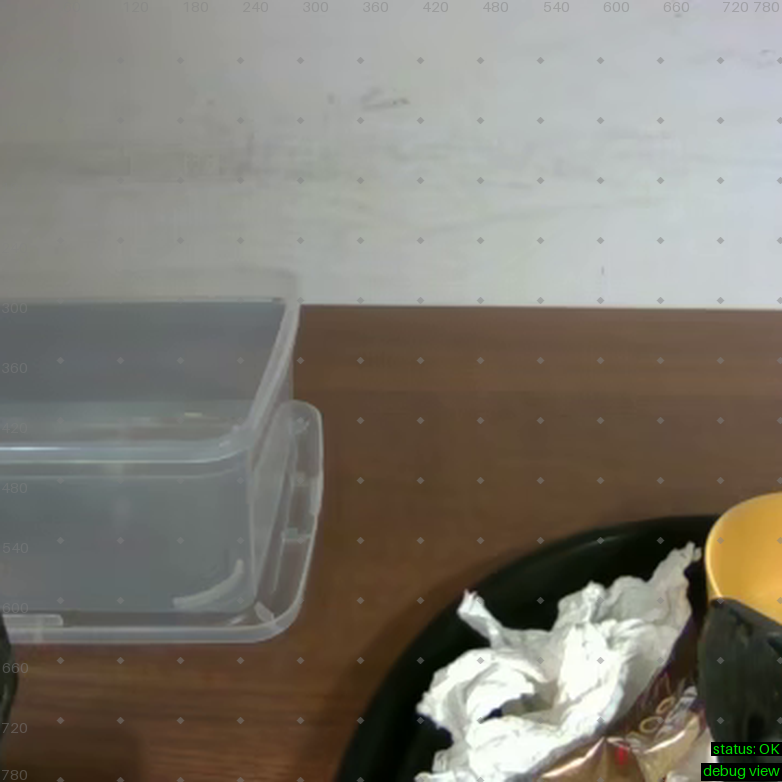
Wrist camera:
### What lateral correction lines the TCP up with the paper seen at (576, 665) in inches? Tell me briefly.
Estimate: 3 inches to the right.

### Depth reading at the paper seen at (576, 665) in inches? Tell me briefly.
The paper seen at (576, 665) sits about 9 inches away.

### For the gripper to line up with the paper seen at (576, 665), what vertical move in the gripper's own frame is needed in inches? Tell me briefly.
Offset is 4 inches down.

